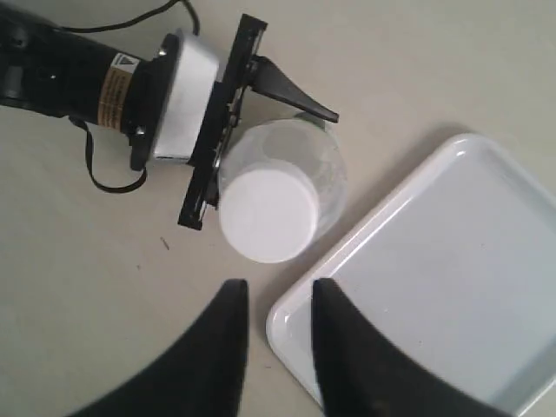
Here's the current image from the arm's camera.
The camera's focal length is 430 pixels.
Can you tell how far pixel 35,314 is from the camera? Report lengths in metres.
0.399 metres

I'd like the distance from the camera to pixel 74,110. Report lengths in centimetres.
30.0 centimetres

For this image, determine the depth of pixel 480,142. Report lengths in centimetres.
37.1 centimetres

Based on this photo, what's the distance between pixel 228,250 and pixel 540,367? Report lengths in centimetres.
27.6 centimetres

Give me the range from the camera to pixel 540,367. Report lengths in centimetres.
35.0 centimetres

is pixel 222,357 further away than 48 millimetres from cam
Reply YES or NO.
YES

